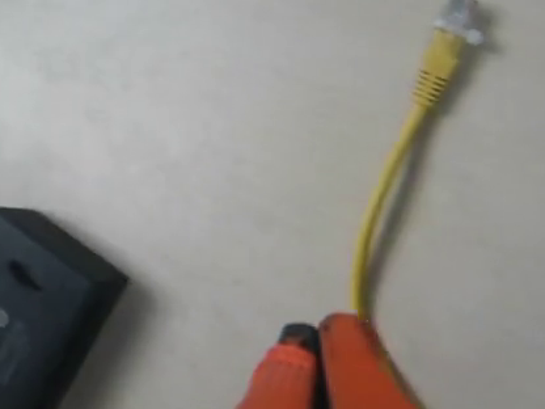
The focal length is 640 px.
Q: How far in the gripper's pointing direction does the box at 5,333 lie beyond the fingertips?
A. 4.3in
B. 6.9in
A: A.
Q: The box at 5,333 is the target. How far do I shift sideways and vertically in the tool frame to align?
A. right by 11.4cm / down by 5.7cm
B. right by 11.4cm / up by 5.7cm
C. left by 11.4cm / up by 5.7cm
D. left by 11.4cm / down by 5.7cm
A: D.
